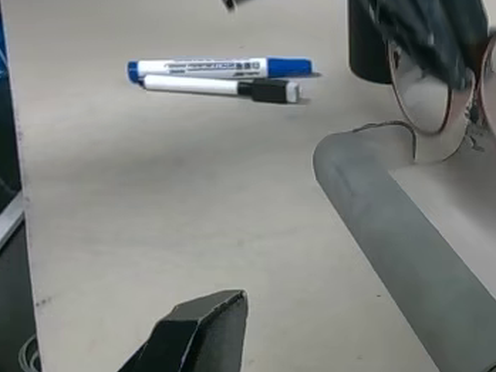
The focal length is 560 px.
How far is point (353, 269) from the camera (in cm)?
22.2
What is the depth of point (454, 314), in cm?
17.0
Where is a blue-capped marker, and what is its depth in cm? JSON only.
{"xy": [260, 67], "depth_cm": 35.9}
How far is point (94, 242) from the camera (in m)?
0.233
